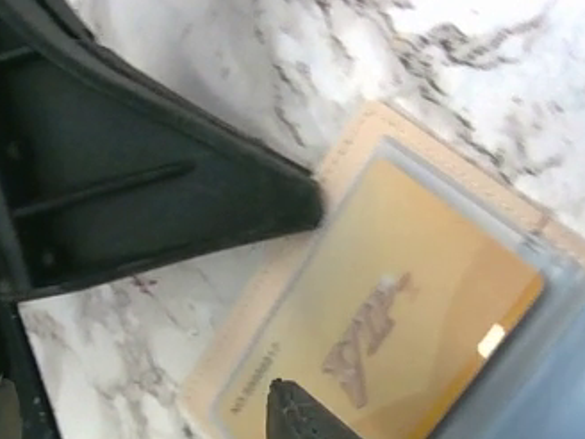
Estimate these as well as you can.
Which object has the greater depth, pixel column 584, row 70 or pixel column 205, row 416?
Answer: The more distant is pixel column 205, row 416.
Which is the closer of the two, pixel column 386, row 257 or pixel column 550, row 263?
Answer: Pixel column 550, row 263 is nearer the lens.
Is pixel column 214, row 141 more than 10 centimeters from where the picture was taken?
Answer: Yes
Farther one, pixel column 136, row 222 or pixel column 552, row 331?
Answer: Pixel column 136, row 222, it's more distant.
